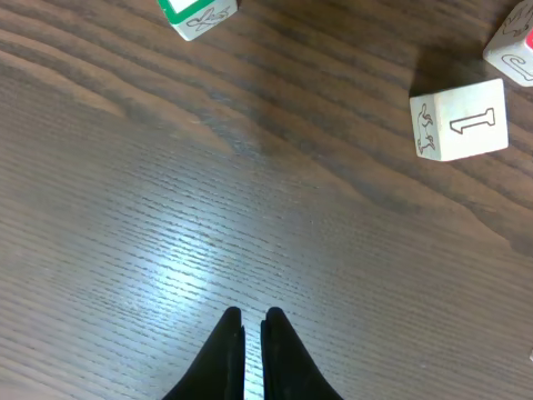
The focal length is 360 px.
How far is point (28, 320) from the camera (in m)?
0.22
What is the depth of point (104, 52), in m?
0.18
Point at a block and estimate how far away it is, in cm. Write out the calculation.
Location: (459, 116)
Edge pixels: (453, 89), (467, 156)
Size in the image = √((467 − 453)² + (156 − 89)²) = 68 px
True size ≈ 2.9 cm
Distance from the camera = focal length × true size ÷ size in the image = 360 × 2.9 ÷ 68 = 15.4 cm
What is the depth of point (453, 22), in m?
0.17
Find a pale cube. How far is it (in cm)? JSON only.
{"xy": [201, 20], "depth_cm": 16.0}
